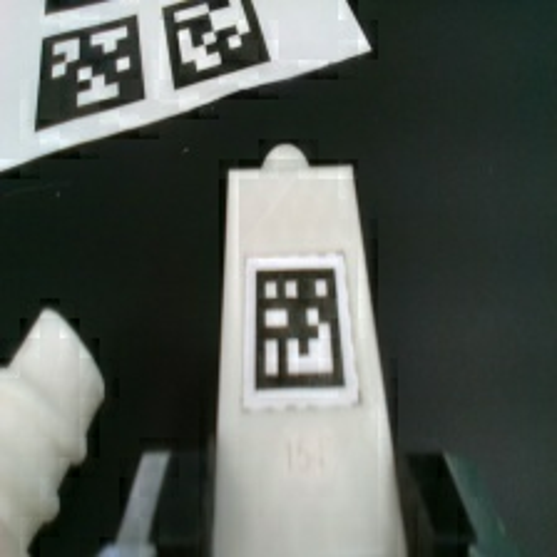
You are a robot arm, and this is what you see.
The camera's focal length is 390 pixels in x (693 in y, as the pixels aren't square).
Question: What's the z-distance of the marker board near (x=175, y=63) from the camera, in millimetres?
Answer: About 195 mm.

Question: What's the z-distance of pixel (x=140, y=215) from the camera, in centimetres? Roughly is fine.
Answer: Its depth is about 15 cm.

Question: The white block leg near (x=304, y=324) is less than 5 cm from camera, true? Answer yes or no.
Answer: No

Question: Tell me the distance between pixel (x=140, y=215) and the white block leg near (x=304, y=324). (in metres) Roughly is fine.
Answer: Approximately 0.10 m.

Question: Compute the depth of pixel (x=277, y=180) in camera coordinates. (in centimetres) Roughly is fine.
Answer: 10 cm or so.

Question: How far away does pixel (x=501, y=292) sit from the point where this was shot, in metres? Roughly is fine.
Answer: Depth: 0.14 m.

